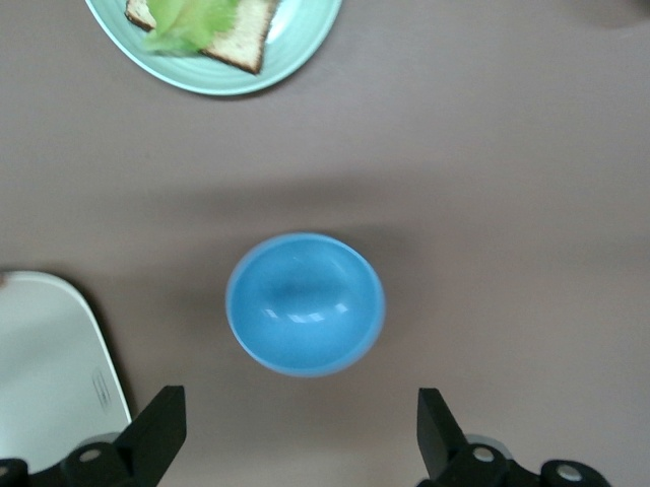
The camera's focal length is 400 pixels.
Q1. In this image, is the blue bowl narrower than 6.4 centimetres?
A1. no

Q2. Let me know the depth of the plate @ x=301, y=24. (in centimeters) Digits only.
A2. 31.4

